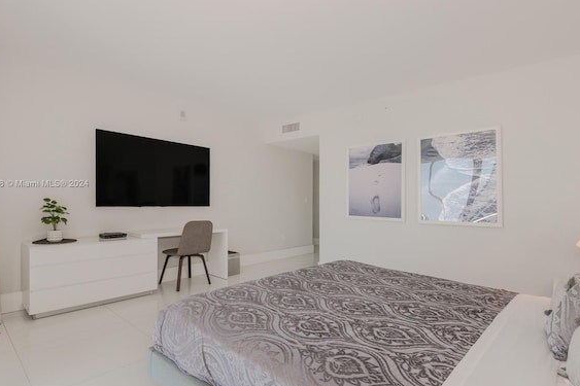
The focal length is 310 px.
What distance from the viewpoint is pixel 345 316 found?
1.63 m

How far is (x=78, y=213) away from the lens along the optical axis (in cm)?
352

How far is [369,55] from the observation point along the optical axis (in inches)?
115

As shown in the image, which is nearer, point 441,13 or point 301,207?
point 441,13

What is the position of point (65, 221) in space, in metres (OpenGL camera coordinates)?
(-2.36, -0.30, -3.19)

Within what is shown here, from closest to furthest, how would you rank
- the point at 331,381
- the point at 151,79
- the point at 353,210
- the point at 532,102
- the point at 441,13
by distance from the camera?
1. the point at 331,381
2. the point at 441,13
3. the point at 532,102
4. the point at 151,79
5. the point at 353,210

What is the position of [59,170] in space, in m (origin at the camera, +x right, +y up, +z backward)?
(-2.58, 0.26, -3.38)

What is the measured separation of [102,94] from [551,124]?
4923 mm

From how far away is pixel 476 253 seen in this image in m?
3.40

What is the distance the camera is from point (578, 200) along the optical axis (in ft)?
9.38

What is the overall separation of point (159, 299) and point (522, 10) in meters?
4.29

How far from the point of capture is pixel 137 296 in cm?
358

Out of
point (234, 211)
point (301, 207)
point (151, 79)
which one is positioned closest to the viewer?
point (151, 79)

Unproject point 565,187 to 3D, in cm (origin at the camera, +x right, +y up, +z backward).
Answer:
(260, 5, -292)

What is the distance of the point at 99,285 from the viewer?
3.20m

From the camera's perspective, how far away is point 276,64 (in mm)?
3167

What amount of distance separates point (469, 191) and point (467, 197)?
0.20 feet

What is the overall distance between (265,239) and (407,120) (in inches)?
125

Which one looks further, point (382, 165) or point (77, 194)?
point (382, 165)

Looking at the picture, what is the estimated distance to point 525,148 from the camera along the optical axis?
3.12 metres

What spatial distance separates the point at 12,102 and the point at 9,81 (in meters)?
0.21

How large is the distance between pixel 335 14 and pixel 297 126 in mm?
2854

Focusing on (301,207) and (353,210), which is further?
(301,207)
